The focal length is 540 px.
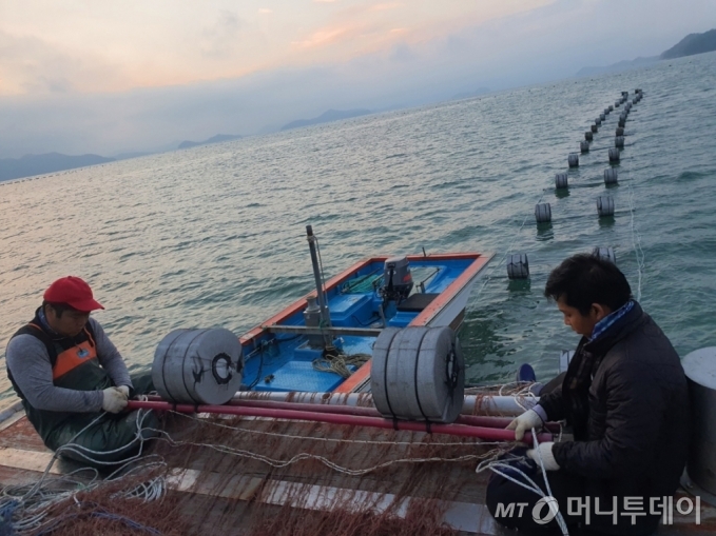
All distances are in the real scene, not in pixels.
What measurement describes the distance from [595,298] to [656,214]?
1545 cm

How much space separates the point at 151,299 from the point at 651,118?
38.1 m

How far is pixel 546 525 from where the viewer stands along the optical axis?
296 centimetres

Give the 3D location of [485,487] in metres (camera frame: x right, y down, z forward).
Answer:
(0.82, 1.42, 3.49)

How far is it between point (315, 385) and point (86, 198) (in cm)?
6243

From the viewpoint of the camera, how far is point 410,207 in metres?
23.3

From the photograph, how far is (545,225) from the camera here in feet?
54.3

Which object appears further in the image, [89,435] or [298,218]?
[298,218]

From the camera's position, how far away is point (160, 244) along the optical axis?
24.1 meters

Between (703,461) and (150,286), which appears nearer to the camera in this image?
(703,461)

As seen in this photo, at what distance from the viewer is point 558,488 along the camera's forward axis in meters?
2.90

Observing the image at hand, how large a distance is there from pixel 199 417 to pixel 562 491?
10.5 feet

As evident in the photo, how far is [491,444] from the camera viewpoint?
3.81m

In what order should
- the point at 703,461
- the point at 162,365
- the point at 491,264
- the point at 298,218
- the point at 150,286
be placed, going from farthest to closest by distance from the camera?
the point at 298,218 → the point at 150,286 → the point at 491,264 → the point at 162,365 → the point at 703,461

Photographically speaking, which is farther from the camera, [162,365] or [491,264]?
[491,264]

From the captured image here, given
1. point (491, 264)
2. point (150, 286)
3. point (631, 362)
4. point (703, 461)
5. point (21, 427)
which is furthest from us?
point (150, 286)

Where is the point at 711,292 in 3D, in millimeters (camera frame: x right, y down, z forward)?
(6632, 455, 10148)

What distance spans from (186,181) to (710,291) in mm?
58113

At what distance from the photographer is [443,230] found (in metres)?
18.8

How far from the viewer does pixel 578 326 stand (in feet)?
9.05

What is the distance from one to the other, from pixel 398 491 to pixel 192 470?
65.3 inches

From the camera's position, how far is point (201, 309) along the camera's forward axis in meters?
14.7

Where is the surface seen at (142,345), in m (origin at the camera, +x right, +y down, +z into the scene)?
(-5.19, 1.88, 13.01)
